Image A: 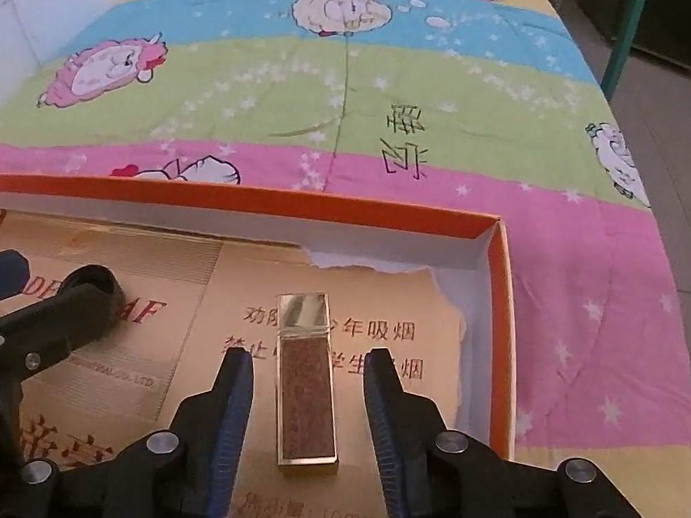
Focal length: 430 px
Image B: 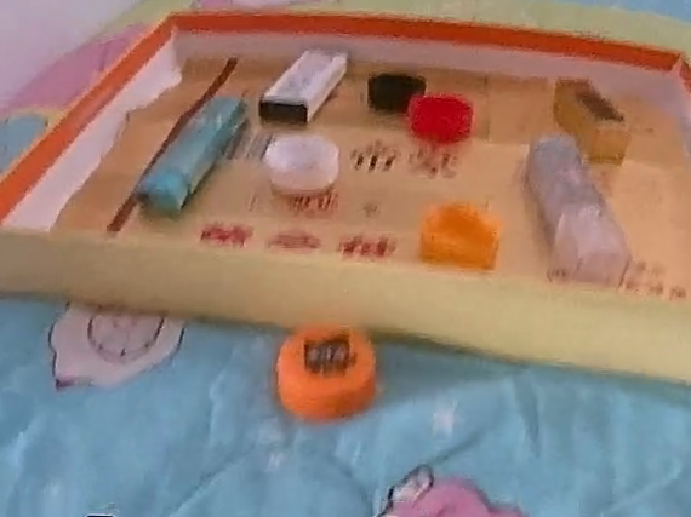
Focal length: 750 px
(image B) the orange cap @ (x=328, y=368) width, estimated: 30 millimetres
